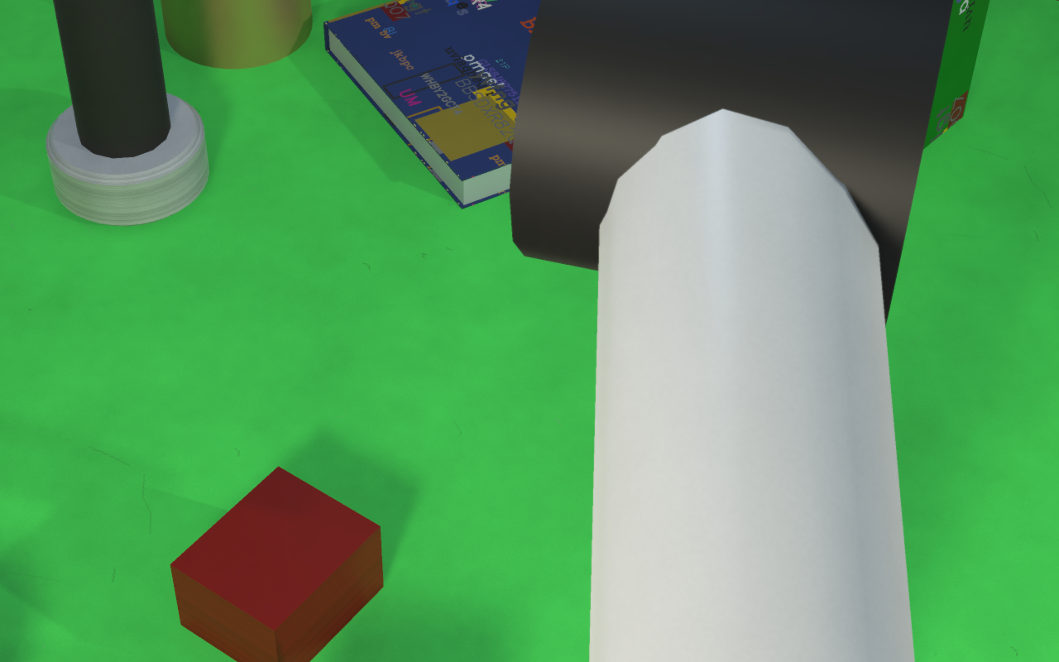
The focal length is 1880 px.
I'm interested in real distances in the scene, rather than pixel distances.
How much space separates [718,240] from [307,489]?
0.526m

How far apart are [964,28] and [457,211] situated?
0.289m

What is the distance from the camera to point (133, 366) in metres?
0.914

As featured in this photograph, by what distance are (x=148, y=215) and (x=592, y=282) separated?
9.25 inches

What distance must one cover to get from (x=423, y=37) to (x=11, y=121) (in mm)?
236

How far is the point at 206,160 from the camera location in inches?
39.57

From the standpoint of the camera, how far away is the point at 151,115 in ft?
3.170

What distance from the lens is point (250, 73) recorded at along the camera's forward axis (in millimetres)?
1087

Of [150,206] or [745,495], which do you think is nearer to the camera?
[745,495]

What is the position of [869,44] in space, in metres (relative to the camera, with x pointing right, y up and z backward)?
(0.057, 0.048, -0.317)

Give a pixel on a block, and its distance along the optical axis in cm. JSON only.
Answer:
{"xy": [279, 573], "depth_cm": 77.3}

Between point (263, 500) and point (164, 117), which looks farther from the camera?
point (164, 117)

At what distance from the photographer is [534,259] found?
3.203 feet

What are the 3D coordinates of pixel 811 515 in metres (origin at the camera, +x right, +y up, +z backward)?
(0.041, -0.027, -0.272)

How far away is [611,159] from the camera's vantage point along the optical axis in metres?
0.324

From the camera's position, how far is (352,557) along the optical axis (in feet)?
2.566

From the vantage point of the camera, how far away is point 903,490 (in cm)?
86.7

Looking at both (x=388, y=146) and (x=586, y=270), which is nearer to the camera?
(x=586, y=270)
